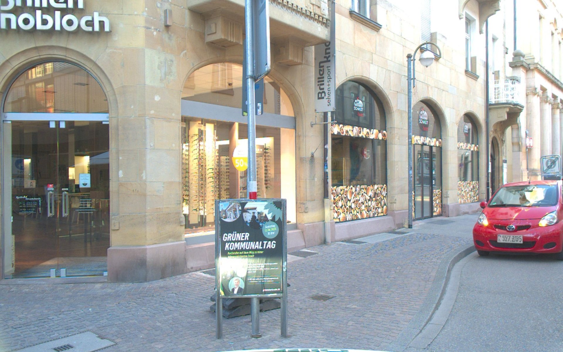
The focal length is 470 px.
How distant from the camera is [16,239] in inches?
291

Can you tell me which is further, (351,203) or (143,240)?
(351,203)

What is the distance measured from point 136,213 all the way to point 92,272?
1.26 metres

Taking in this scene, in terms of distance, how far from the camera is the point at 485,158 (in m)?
19.4

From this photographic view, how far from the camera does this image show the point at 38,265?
312 inches

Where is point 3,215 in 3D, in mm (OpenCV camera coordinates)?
(-3996, 569, 6708)

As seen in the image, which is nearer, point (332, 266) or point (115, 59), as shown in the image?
point (115, 59)

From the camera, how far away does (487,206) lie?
978cm

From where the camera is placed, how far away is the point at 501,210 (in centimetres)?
929

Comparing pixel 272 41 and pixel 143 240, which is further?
pixel 143 240

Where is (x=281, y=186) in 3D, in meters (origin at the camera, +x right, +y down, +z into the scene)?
(-0.11, 0.27, 10.40)

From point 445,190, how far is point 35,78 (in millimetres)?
12812

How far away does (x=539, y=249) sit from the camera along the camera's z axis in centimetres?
856

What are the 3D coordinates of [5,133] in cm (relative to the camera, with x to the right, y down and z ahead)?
(-405, -54, 684)

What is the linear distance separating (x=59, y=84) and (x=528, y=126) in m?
25.6

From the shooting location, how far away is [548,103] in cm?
2996

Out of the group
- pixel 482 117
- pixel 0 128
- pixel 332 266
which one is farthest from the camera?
pixel 482 117

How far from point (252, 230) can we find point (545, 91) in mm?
30620

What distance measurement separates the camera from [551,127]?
32.8 meters

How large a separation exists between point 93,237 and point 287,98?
20.9 feet

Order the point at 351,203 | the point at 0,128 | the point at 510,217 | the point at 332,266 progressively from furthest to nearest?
the point at 351,203
the point at 510,217
the point at 332,266
the point at 0,128

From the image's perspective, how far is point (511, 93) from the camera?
2150 centimetres

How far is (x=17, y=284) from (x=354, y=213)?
736 centimetres
